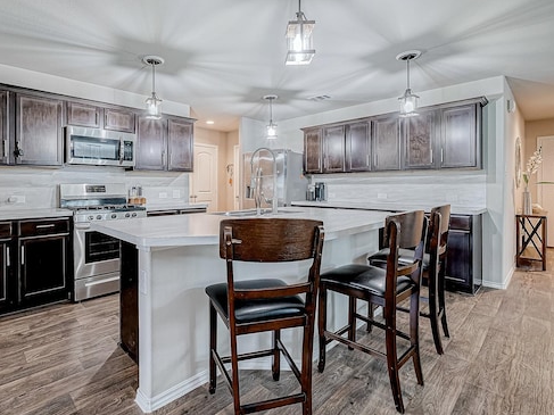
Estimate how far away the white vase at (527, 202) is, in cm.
482.0
